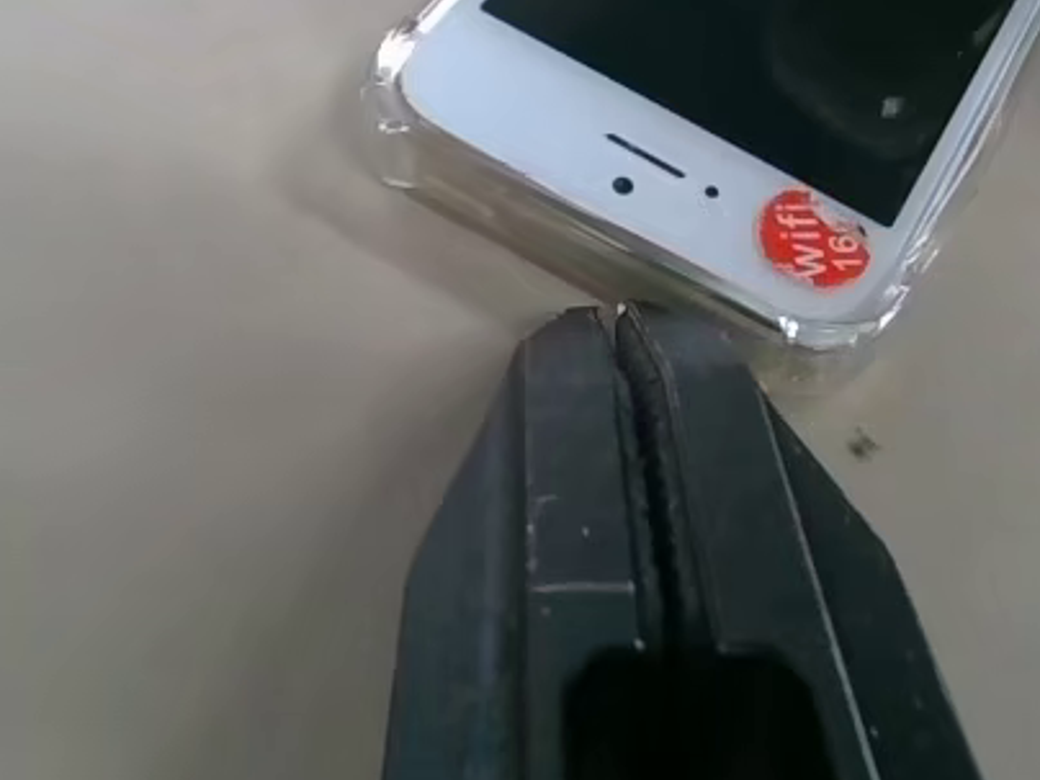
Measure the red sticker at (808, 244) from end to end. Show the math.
True size ≈ 1.2 cm
Edge pixels: (762, 208), (855, 281)
Apparent size = √((855 − 762)² + (281 − 208)²) = 118 px
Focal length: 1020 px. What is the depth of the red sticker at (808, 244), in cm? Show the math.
Distance = focal length × true size / apparent size = 1020 × 1.2 / 118 = 10.4 cm
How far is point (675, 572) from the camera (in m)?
0.061
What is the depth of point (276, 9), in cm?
12.1
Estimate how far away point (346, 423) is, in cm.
9.7
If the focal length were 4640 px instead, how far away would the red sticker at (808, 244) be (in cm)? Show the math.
Distance = focal length × true size / apparent size = 4640 × 1.2 / 118 = 47.2 cm
